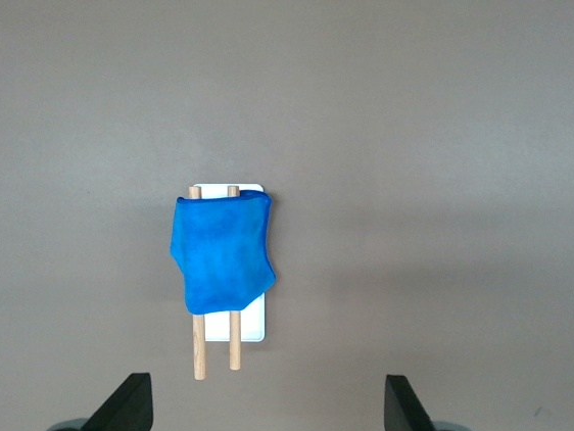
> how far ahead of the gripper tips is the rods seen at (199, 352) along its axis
12.7 in
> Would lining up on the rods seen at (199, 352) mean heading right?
No
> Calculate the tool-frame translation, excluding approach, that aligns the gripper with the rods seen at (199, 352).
Left by 4.2 in and down by 3.8 in
